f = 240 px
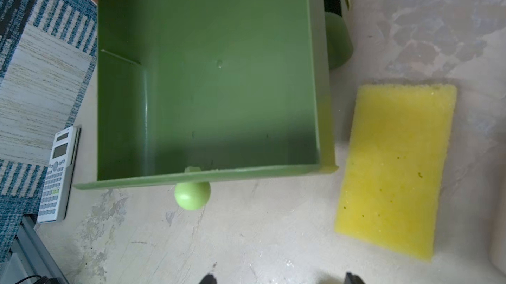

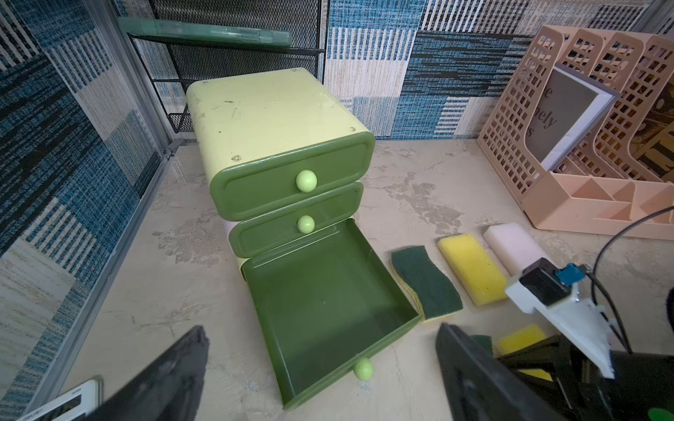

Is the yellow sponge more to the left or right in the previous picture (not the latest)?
right
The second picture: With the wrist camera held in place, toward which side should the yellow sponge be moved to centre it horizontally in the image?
left
